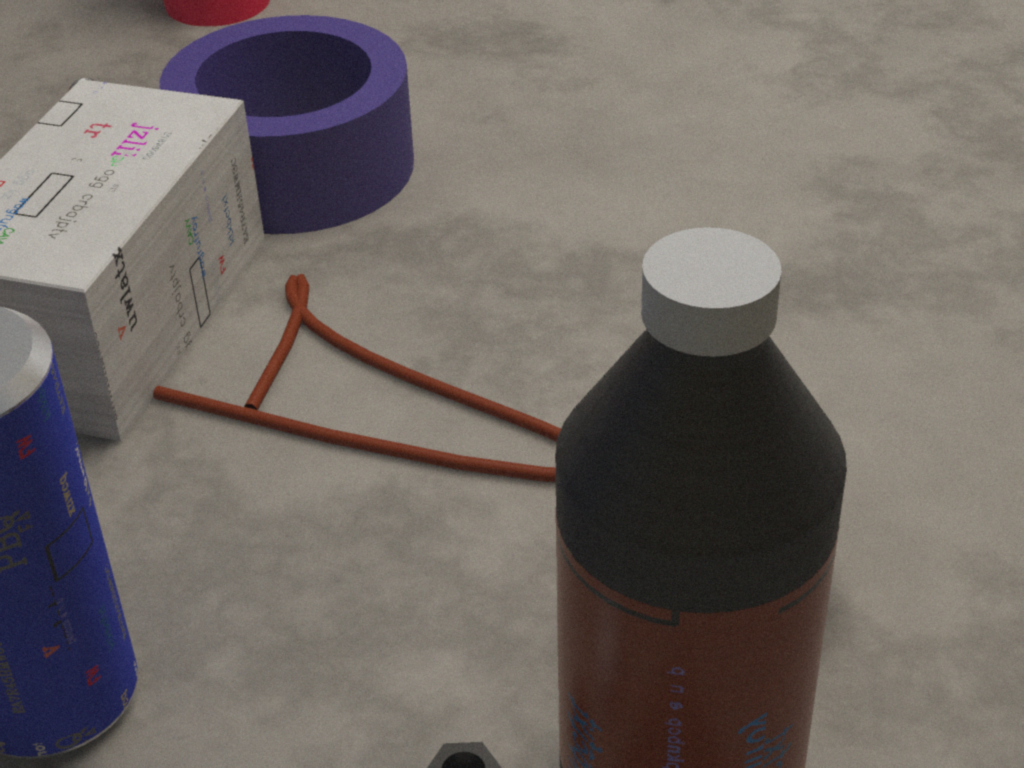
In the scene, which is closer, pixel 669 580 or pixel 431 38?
pixel 669 580

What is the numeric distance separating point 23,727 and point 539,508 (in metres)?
0.183

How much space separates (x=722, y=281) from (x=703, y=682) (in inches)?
3.99

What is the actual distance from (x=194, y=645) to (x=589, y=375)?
0.602 ft

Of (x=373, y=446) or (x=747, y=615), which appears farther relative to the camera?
(x=373, y=446)

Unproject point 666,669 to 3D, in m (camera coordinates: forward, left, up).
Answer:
(0.385, -0.037, -0.068)

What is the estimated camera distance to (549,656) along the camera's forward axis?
50.2 cm

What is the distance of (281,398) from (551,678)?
0.551 feet

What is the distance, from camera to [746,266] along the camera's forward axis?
35.0cm

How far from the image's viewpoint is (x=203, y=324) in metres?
0.636

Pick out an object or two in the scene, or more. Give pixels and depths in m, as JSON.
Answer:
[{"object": "bottle", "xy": [695, 528], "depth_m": 0.358}, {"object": "box", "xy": [126, 236], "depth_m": 0.566}]

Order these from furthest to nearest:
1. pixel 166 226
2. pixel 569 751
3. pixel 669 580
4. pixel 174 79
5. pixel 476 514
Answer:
pixel 174 79 > pixel 166 226 > pixel 476 514 > pixel 569 751 > pixel 669 580

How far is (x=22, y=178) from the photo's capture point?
1.960ft

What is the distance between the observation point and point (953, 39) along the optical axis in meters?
0.802

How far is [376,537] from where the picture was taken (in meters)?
0.545

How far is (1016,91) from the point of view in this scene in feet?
2.496

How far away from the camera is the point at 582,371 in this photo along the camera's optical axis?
23.99 inches

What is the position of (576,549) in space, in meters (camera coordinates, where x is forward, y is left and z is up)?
(0.382, -0.015, -0.039)
